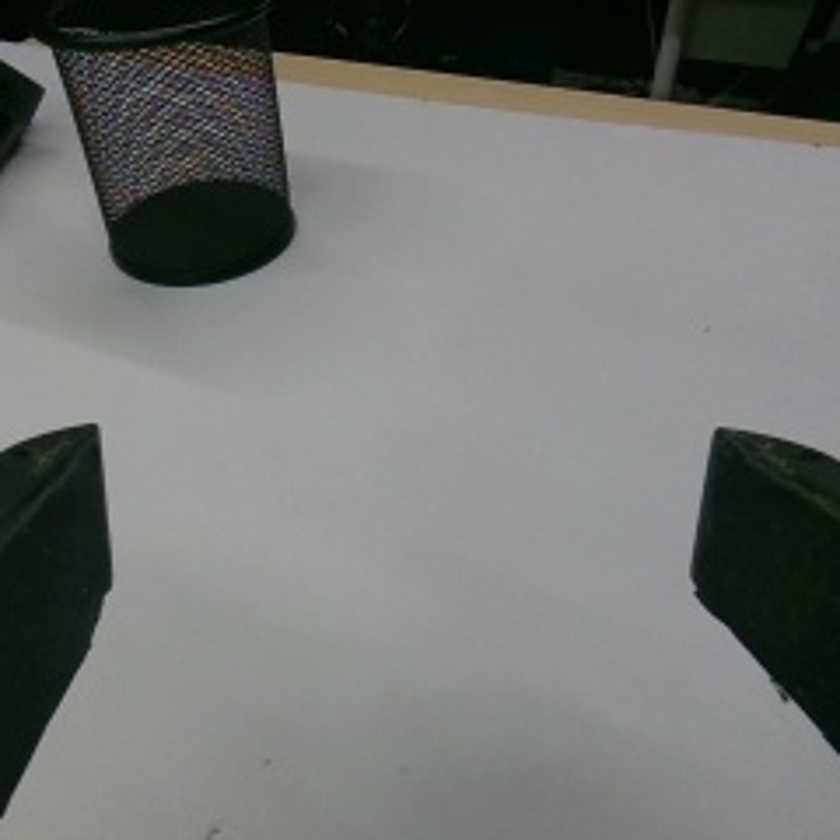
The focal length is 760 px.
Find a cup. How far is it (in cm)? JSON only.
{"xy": [162, 61], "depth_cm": 25.4}
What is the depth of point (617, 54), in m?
1.893
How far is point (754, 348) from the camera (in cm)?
26.3
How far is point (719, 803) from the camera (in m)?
0.160
